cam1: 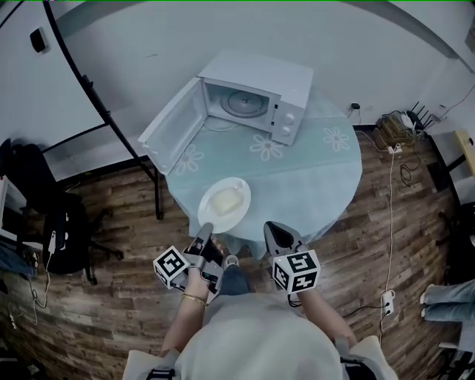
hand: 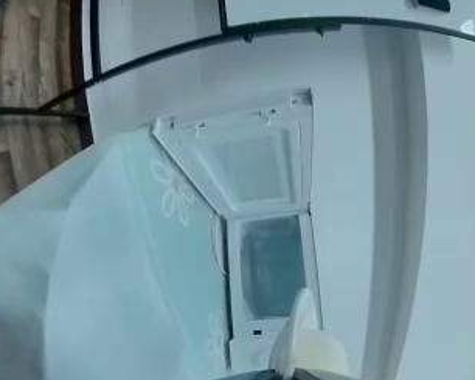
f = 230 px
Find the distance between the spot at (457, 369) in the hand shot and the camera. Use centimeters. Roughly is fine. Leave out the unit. 78
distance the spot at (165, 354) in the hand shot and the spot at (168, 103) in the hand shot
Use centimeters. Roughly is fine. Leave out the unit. 99
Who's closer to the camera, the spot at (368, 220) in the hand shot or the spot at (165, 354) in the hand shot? spot at (165, 354) in the hand shot
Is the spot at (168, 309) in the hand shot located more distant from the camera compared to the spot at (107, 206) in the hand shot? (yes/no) yes
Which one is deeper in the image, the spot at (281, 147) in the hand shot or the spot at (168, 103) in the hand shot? spot at (168, 103) in the hand shot
